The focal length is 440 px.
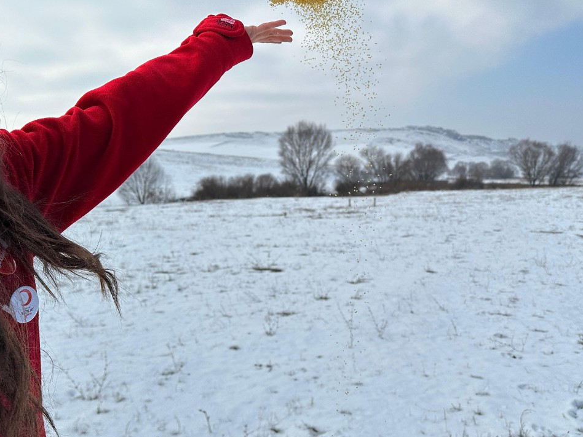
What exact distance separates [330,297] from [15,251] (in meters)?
6.36

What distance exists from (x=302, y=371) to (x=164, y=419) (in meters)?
1.47

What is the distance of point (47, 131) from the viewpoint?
1.20m

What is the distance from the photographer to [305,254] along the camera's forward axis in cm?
1064

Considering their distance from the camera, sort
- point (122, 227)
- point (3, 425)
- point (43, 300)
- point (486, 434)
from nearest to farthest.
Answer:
point (3, 425), point (486, 434), point (43, 300), point (122, 227)

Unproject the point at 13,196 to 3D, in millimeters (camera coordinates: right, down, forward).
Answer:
(-651, -51, 1001)

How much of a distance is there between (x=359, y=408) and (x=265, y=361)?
1.27 m

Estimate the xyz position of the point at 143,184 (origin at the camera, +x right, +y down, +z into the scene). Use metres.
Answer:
(-13.29, -3.10, 38.92)

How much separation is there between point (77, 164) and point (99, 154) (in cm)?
7

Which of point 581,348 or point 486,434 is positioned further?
point 581,348

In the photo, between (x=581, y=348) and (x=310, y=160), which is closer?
(x=581, y=348)

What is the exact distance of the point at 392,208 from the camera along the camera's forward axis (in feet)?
69.7

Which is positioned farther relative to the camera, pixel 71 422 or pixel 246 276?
pixel 246 276

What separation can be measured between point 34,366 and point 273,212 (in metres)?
20.0

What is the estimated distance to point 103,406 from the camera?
3.86 metres

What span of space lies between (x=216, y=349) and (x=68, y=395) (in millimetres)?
1630

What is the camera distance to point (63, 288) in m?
7.91

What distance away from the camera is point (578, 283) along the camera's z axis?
298 inches

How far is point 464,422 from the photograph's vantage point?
360 centimetres

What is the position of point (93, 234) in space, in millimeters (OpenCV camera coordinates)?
(-6536, 524, 14200)

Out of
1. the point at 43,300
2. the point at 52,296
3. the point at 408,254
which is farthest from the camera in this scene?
the point at 408,254

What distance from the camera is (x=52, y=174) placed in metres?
1.20

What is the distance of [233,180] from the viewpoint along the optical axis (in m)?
37.2
